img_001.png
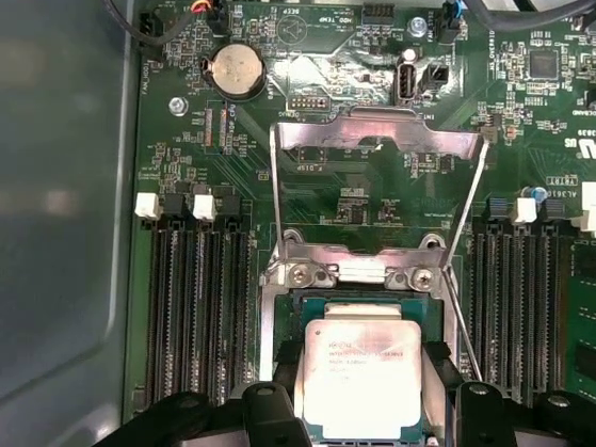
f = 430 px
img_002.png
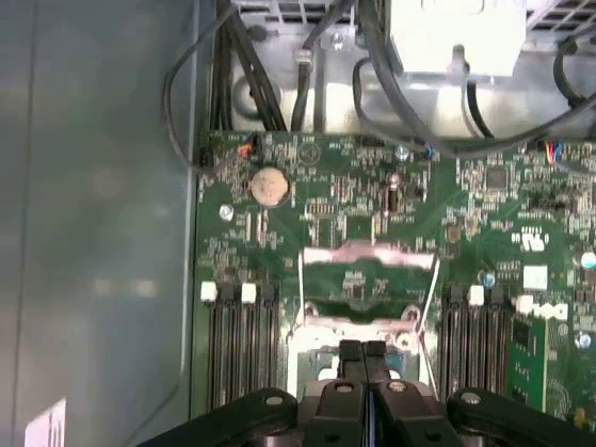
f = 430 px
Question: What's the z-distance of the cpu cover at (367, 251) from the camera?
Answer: 22.6 centimeters.

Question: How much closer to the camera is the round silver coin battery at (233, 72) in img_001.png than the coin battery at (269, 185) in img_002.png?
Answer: 6.1 centimeters.

